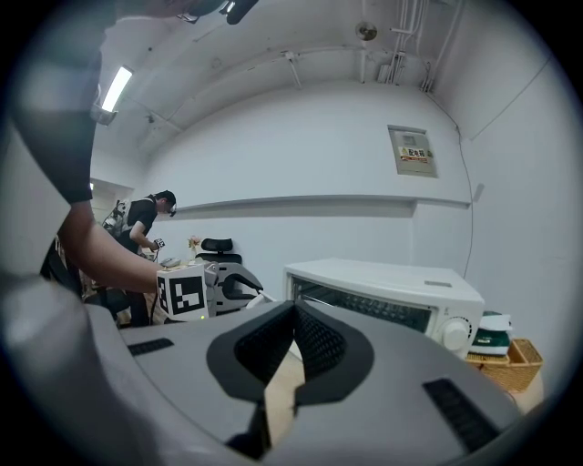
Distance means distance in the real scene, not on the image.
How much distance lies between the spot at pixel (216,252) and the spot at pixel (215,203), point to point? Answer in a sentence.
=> The spot at pixel (216,252) and the spot at pixel (215,203) sit about 0.59 m from each other.
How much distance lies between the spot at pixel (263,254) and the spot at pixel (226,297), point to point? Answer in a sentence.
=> The spot at pixel (263,254) and the spot at pixel (226,297) sit about 1.19 m from each other.
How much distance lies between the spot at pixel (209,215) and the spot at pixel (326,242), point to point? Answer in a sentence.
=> The spot at pixel (209,215) and the spot at pixel (326,242) sit about 1.50 m from each other.
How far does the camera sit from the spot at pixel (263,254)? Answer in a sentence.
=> From the lens, the spot at pixel (263,254) is about 1.41 m away.
